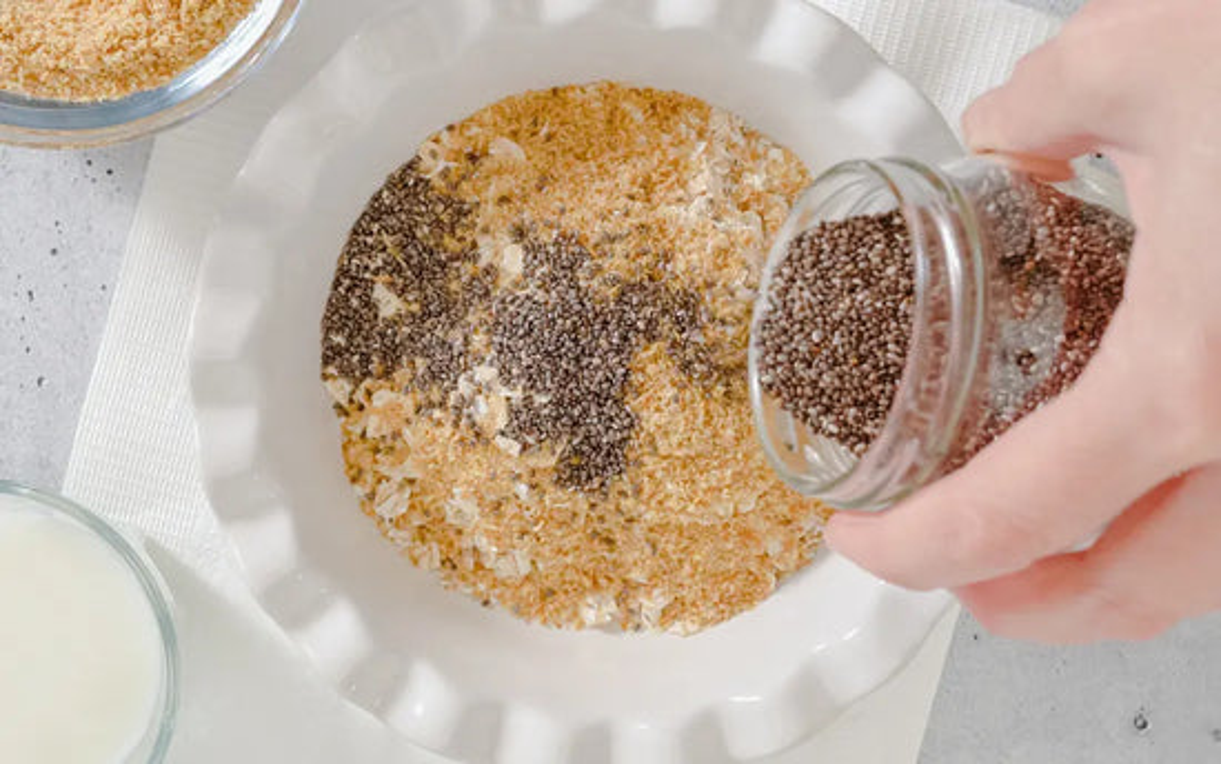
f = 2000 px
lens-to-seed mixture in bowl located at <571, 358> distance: 60.3cm
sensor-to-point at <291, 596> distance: 60.2cm
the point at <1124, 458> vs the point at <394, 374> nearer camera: the point at <1124, 458>
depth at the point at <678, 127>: 62.3cm
